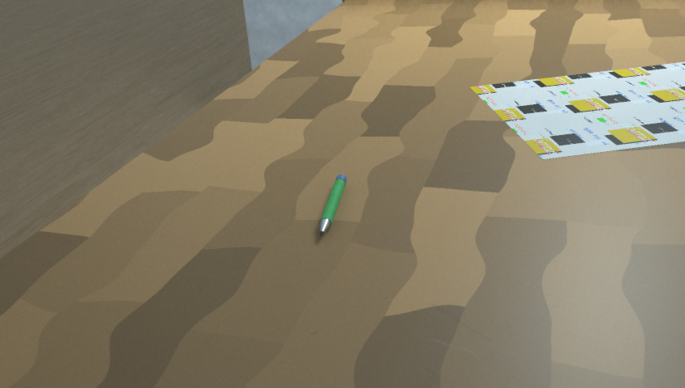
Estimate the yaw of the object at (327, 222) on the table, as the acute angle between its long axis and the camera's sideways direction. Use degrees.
81

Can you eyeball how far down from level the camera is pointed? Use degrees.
25

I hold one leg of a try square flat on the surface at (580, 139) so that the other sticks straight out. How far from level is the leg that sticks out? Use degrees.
90

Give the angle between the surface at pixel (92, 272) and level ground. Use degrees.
0

